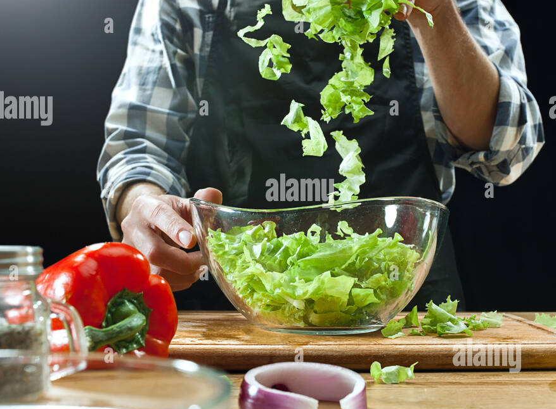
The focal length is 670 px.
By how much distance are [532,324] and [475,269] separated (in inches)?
55.1

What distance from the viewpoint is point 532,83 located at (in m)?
2.73

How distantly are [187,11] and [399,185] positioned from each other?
890 millimetres

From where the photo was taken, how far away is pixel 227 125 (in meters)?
2.19

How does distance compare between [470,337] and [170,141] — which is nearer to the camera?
[470,337]

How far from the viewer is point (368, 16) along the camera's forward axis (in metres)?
1.15

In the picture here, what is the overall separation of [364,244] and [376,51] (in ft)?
4.31

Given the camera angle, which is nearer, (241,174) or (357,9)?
(357,9)

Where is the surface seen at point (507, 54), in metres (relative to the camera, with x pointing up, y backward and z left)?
(0.45, -1.98, -0.69)

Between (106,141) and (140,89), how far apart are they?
0.22 metres

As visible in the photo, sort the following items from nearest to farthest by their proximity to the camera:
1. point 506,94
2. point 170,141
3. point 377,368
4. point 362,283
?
point 377,368 < point 362,283 < point 506,94 < point 170,141

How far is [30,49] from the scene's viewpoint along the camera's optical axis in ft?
9.62

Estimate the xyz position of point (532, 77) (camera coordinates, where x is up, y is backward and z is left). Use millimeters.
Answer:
(525, -2729, -1048)

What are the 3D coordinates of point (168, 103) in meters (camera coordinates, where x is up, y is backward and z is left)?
(0.32, -2.15, 0.35)

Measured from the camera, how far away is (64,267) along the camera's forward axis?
0.99m

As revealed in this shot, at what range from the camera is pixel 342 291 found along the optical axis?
1.10 meters

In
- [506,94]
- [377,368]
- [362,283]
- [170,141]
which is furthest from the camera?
[170,141]

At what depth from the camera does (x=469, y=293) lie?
267cm

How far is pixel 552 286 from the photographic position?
2707 mm

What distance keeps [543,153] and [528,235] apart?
35 cm

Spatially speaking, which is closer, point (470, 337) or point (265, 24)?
point (470, 337)

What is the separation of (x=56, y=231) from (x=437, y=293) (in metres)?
1.66

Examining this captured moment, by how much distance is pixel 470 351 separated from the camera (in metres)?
1.01
